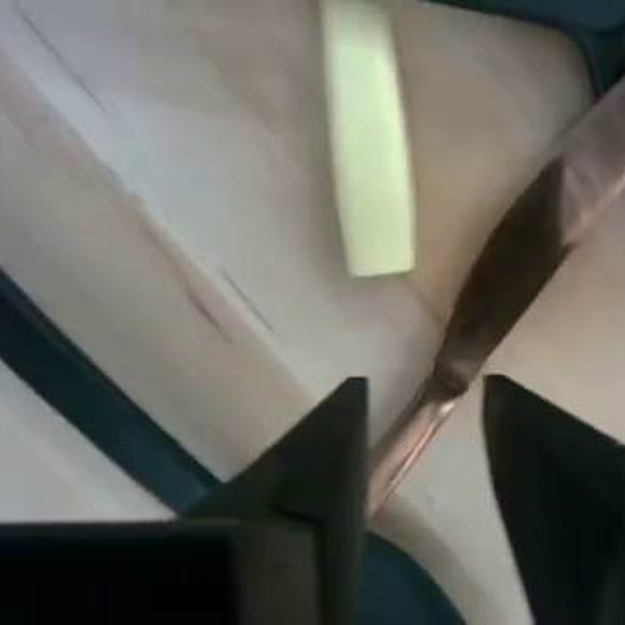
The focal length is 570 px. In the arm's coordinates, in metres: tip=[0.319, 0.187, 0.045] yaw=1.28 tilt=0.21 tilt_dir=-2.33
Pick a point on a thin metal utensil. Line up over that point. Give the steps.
Thin metal utensil: at (526, 276)
Spot straight below the gripper: (453, 333)
Gap right in the image ≈ 0.018 m
Gap up in the image ≈ 0.017 m
Image right, in the arm's axes = (cos(yaw), sin(yaw)) = (cos(1.28), sin(1.28)) = (0.287, 0.958)
Image up, in the arm's axes = (-sin(yaw), cos(yaw)) = (-0.958, 0.287)
Move = gap right * image right + gap up * image up = 0.018 * (0.287, 0.958) + 0.017 * (-0.958, 0.287) = (-0.011, 0.022) m
New position = tip + move = (0.319, 0.187) + (-0.011, 0.022) = (0.308, 0.209) m
Distance to move = sqrt((-0.011)^2 + 0.022^2) = 0.025 m
Lined up before moving (within 0.02 m)? 0.025 >= 0.02, so no
